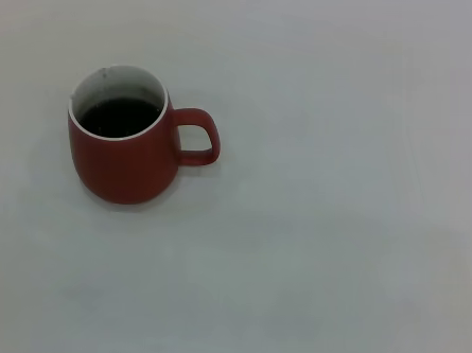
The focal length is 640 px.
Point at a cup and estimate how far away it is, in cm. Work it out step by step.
Location: (123, 148)
Opposite edges: (99, 70), (168, 185)
Apparent span = √((168 - 99)² + (185 - 70)²) = 134 px
Real span ≈ 11.2 cm
Depth = focal length · real span / apparent span = 640 · 11.2 / 134 = 53.5 cm
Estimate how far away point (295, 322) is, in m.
0.523
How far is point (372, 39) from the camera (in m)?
0.688
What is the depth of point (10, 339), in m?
0.518
